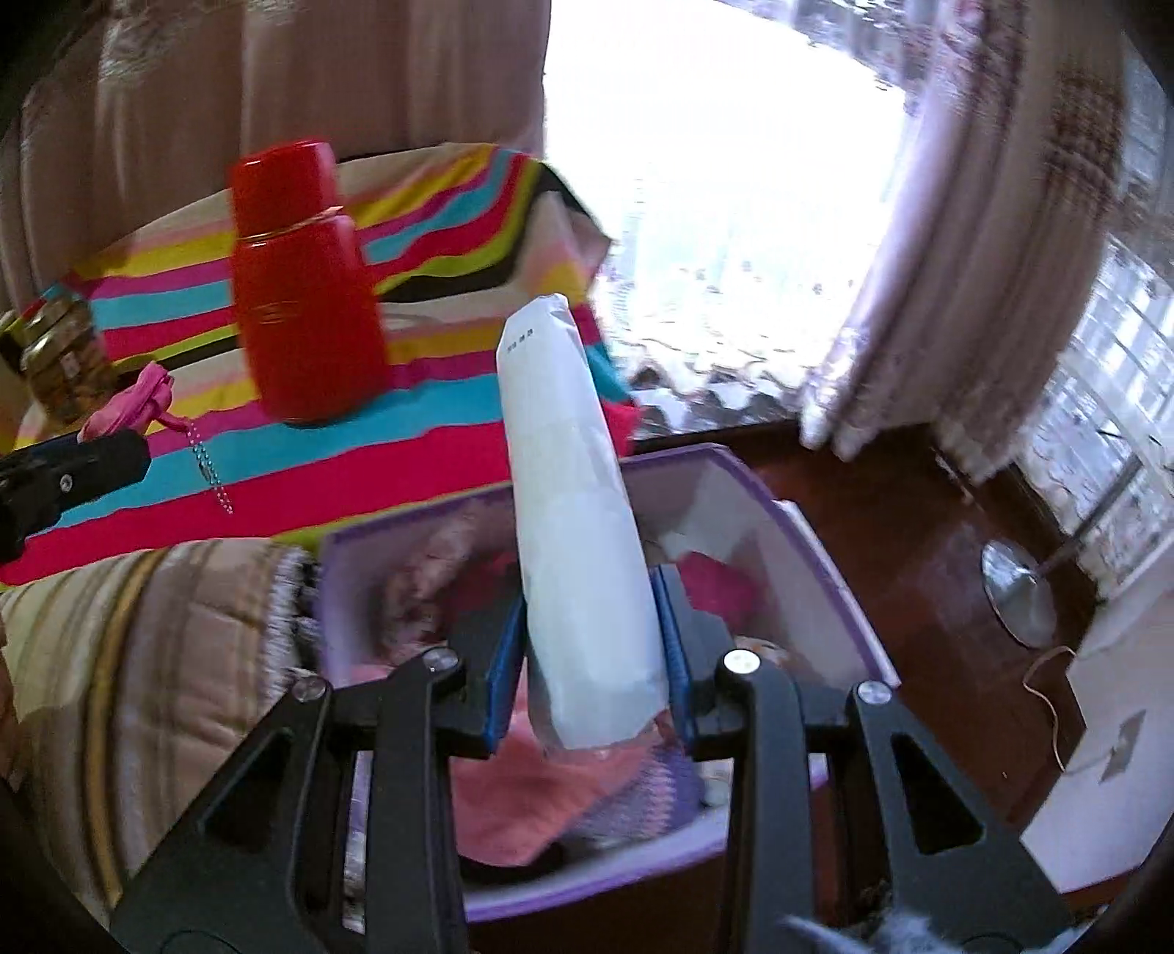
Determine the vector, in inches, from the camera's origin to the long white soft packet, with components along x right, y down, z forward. (-0.1, 0.7, 4.2)
